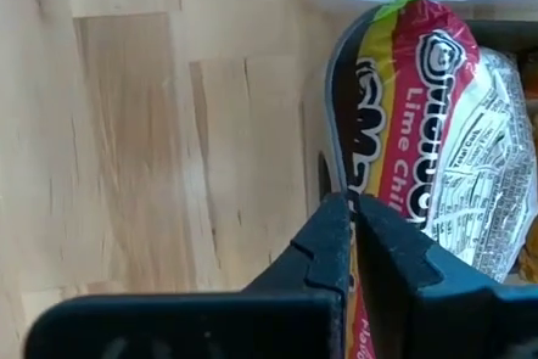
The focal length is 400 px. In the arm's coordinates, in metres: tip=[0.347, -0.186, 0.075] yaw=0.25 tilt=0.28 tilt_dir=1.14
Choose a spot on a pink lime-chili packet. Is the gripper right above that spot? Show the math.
Pink lime-chili packet: at (457, 167)
Spot straight below the gripper: (310, 159)
Gap right in the picture ≈ 0.027 m
Gap up in the picture ≈ 0.013 m (measured in the arm's xy plane; from this camera angle, the point appears below the landing spot)
Picture right, in the arm's axes = (cos(yaw), sin(yaw)) = (cos(0.25), sin(0.25)) = (0.969, 0.247)
Picture up, in the arm's axes = (-sin(yaw), cos(yaw)) = (-0.247, 0.969)
Move = gap right × picture right + gap up × picture up = 0.027 × (0.969, 0.247) + 0.013 × (-0.247, 0.969) = (0.023, 0.019) m
Goal = tip + move = (0.347, -0.186) + (0.023, 0.019) = (0.370, -0.167) m
Distance to move = √(0.023² + 0.019²) = 0.030 m
Lined up (within 0.02 m)? 0.030 ≥ 0.02, so no
